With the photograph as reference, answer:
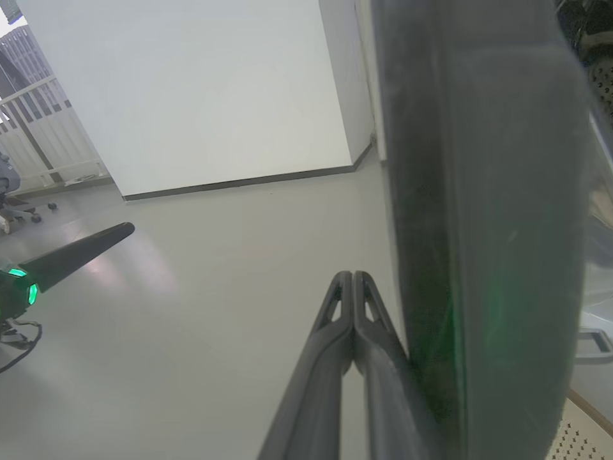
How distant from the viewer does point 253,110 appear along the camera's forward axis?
1.747 metres

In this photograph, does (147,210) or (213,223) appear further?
(147,210)

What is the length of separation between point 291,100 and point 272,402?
1446 millimetres

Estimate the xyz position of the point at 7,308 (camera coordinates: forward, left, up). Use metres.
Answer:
(0.221, 0.200, -0.053)

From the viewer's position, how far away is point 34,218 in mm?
2871

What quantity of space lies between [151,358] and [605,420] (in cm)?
99.1

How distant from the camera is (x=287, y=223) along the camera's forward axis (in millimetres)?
1497

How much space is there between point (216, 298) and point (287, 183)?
1.156 meters

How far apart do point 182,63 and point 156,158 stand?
0.631 meters

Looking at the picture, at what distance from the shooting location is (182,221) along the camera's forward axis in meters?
1.916

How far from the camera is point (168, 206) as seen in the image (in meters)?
2.267

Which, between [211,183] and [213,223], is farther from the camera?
[211,183]

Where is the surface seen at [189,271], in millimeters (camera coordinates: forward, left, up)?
(1323, 475, -172)

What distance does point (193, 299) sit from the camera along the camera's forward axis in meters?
1.121

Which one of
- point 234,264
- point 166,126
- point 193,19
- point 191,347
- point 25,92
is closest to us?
point 191,347

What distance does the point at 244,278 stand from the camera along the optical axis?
115.2cm

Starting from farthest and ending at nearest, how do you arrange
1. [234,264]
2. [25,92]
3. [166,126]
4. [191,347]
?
[25,92] > [166,126] > [234,264] > [191,347]

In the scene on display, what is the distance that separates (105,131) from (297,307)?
190.4 cm

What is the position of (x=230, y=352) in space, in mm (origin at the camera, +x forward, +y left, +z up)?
(819, 200, -319)

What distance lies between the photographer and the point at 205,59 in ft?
5.537

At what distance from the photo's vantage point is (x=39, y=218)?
2827mm

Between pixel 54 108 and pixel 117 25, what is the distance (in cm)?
185.5
